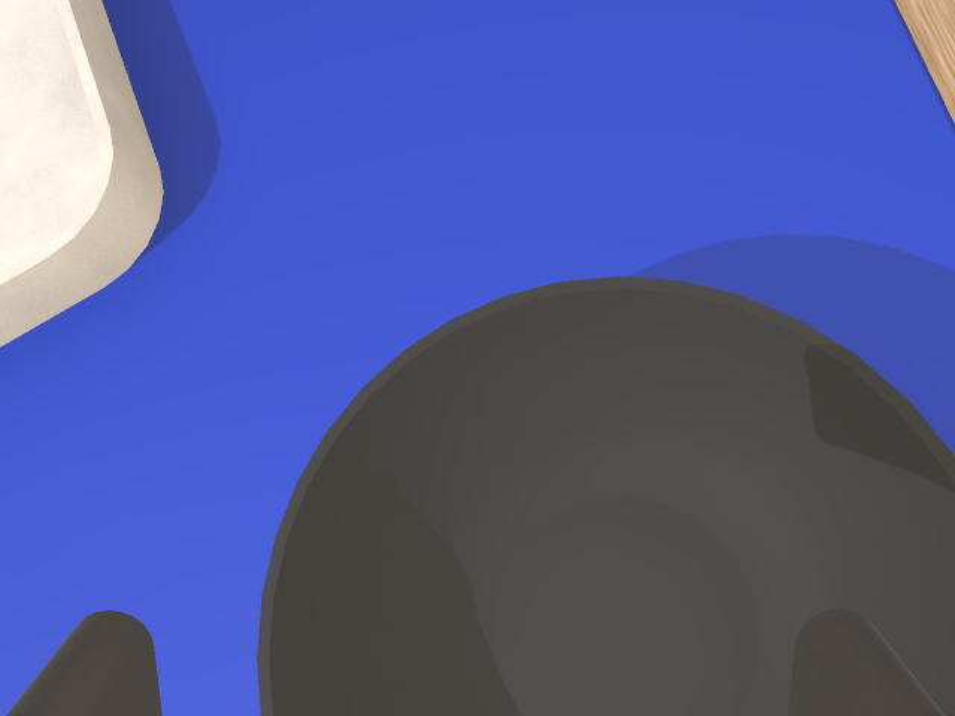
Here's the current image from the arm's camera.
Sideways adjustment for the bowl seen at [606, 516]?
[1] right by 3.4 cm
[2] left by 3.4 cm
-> 1
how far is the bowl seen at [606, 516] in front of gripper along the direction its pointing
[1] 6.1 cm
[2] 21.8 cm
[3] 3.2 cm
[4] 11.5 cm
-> 4
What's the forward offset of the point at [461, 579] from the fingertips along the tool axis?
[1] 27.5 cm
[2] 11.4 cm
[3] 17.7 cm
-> 2
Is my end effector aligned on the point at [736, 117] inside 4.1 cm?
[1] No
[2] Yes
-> 1
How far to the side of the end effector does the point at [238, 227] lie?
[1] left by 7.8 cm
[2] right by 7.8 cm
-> 1
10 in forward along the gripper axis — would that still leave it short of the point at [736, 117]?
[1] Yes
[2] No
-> 2
